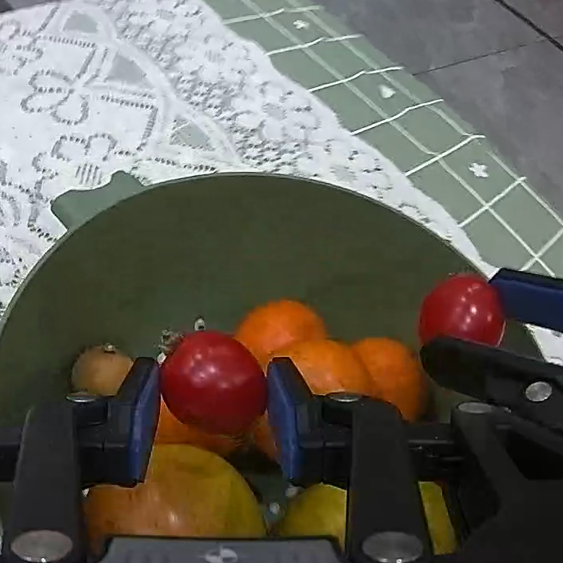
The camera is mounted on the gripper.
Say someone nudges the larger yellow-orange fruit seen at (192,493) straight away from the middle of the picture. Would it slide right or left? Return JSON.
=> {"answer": "left"}
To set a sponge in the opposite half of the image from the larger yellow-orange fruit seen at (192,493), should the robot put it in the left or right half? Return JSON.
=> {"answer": "right"}
